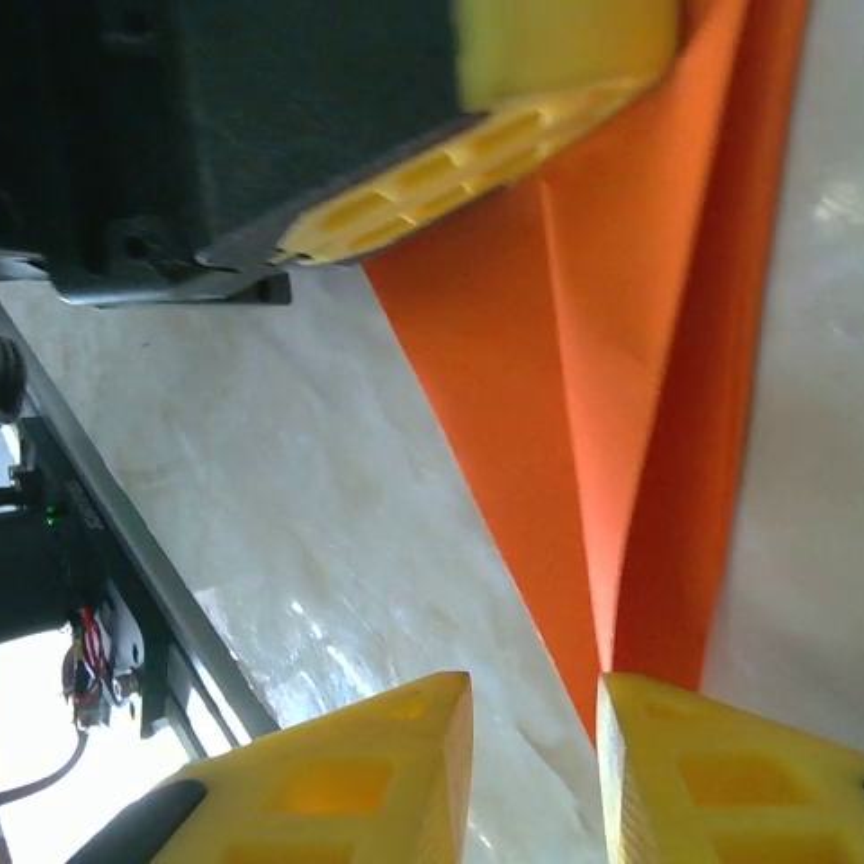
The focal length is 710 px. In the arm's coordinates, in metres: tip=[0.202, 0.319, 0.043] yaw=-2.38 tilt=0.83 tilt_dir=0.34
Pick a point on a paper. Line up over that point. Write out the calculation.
Paper: at (648, 395)
Where the gripper would land: (669, 637)
Offset right in the picture ~ -0.004 m
Offset up in the picture ~ 0.039 m
Picture right, in the arm's axes = (cos(yaw), sin(yaw)) = (cos(-2.38), sin(-2.38)) = (-0.724, -0.690)
Picture up, in the arm's axes = (-sin(yaw), cos(yaw)) = (0.690, -0.724)
Move = offset right * picture right + offset up * picture up = -0.004 * (-0.724, -0.690) + 0.039 * (0.690, -0.724) = (0.030, -0.025) m
Goal = tip + move = (0.202, 0.319) + (0.030, -0.025) = (0.232, 0.294) m
Length of the move = sqrt(0.030**2 + (-0.025)**2) = 0.039 m
Lined up already (within 0.02 m)? 0.039 >= 0.02, so no
